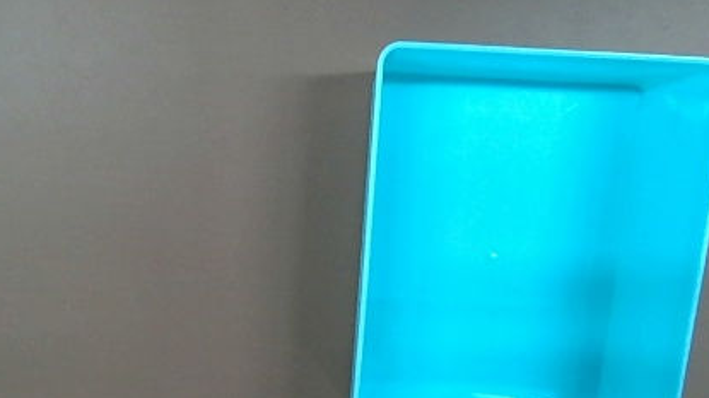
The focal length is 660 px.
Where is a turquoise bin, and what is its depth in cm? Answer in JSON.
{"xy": [544, 180], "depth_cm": 55.2}
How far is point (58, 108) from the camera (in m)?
0.549
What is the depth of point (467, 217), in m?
0.558
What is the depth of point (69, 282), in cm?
57.7
